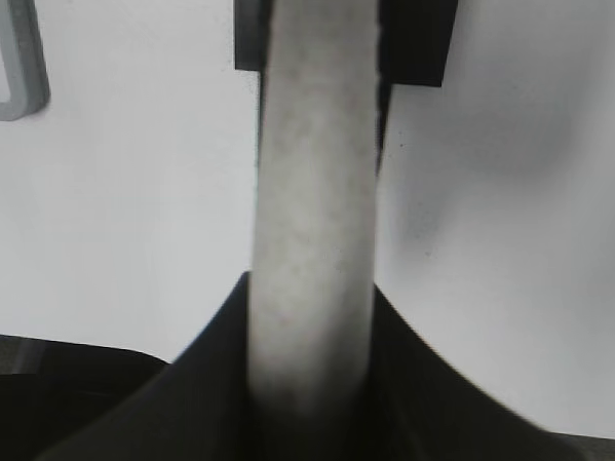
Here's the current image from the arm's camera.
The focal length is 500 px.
**Question:** Distance between the point at [569, 428] and the point at [295, 396] please
Use centimeters. No need to be exact. Format: JSON
**Answer:** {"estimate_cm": 27}

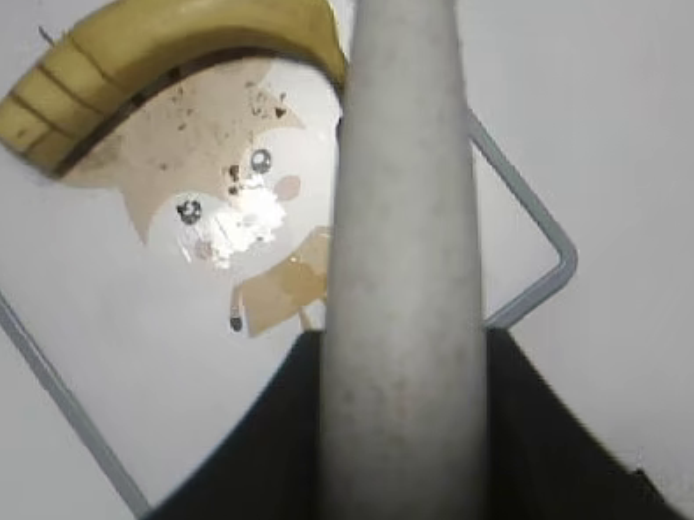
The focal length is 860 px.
**Question:** Distance between the point at [171, 506] and the long steel knife at [399, 180] please
Use centimeters. No need to be exact. Format: JSON
**Answer:** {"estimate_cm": 4}

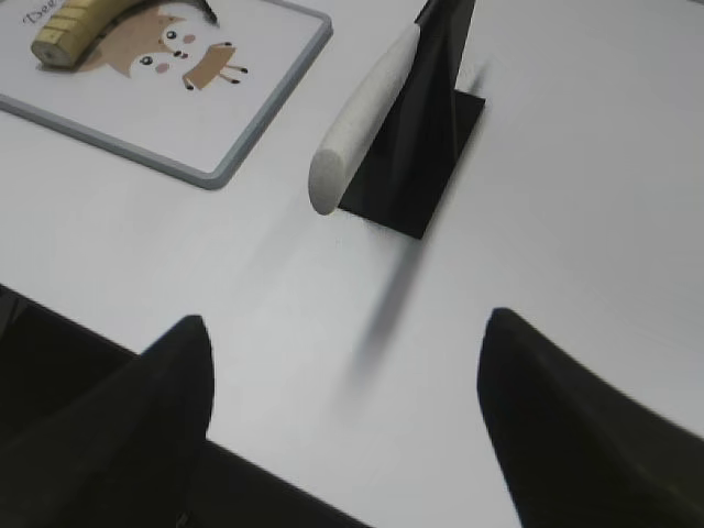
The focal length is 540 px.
**Question:** Distance between the knife handle at [363, 116] and the point at [673, 215] please
Use centimeters. No need to be exact. Format: JSON
**Answer:** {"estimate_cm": 30}

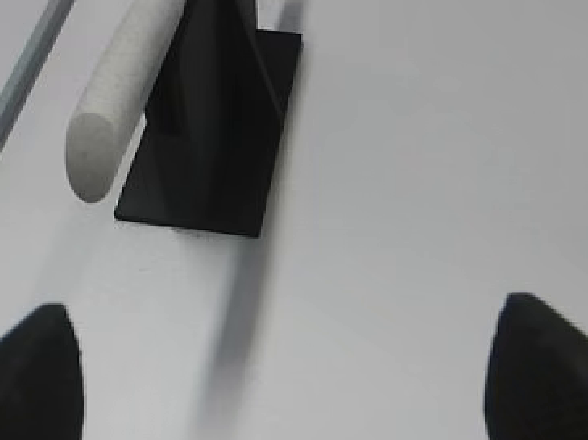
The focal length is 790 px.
**Question:** Distance between the point at [471, 327] and the handle at [129, 60] please
Use centimeters. No need to be exact. Format: JSON
**Answer:** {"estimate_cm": 21}

